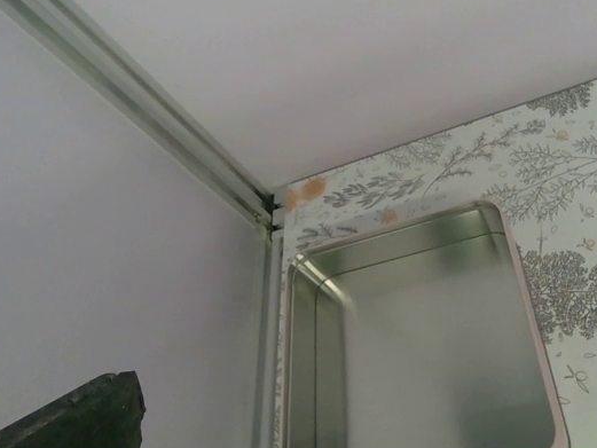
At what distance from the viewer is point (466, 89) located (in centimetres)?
44.9

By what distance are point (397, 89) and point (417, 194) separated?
99 mm

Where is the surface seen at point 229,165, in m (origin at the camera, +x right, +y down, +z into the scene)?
(-0.071, -0.062, 0.541)

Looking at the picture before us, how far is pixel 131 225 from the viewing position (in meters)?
0.43

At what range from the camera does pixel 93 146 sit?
41.6cm

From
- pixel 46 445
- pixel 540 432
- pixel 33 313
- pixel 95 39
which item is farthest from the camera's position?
pixel 95 39

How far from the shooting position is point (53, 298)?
350mm

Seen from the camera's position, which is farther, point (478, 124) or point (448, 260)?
point (478, 124)

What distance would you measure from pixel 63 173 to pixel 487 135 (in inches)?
14.04

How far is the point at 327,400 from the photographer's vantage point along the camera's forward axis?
404 mm

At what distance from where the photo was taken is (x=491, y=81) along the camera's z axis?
44.0cm

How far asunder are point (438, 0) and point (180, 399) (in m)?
0.38

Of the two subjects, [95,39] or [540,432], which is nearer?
[540,432]

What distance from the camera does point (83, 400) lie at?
8.3 centimetres

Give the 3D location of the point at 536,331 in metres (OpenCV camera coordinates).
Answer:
(0.159, 0.072, 0.314)

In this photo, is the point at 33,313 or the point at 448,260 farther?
the point at 448,260

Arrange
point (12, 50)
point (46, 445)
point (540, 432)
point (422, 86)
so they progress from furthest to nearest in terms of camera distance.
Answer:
point (422, 86)
point (12, 50)
point (540, 432)
point (46, 445)

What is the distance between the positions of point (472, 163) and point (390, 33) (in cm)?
13.7

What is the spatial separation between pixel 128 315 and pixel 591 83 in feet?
1.45

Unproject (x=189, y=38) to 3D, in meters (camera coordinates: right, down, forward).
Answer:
(-0.089, -0.155, 0.424)

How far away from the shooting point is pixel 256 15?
0.40 metres

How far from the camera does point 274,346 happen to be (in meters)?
0.49

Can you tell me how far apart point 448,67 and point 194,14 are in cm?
22.0
